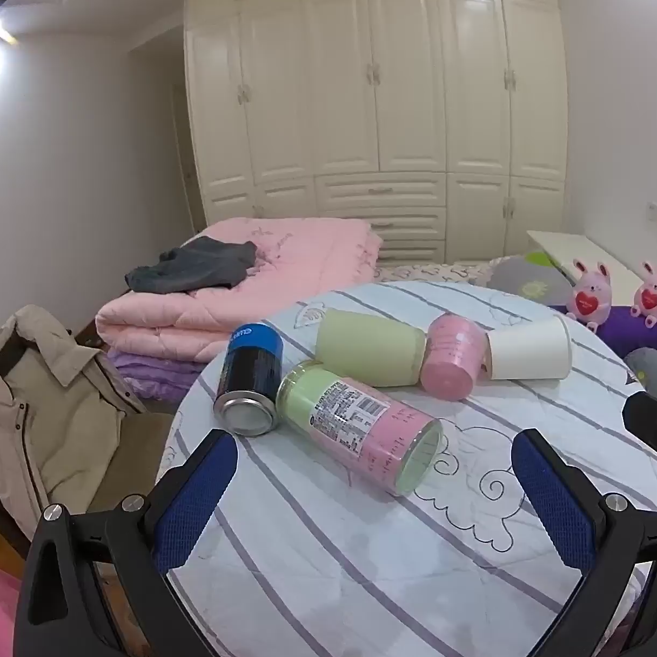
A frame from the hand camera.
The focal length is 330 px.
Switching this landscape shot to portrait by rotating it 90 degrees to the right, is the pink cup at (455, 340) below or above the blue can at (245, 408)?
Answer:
below
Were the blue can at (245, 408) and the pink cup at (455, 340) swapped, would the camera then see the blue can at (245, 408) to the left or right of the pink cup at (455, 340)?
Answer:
right
